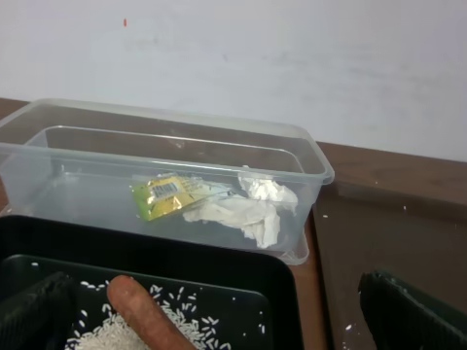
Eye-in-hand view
[request] Sideways move to line up with the black tray @ [240, 281], please.
a) 2.3 cm right b) 2.3 cm left
[reply] a)
[request] Is the black tray @ [240, 281] still farther away than 30 cm along the line the tool tip is pointing?
a) No b) Yes
[reply] a)
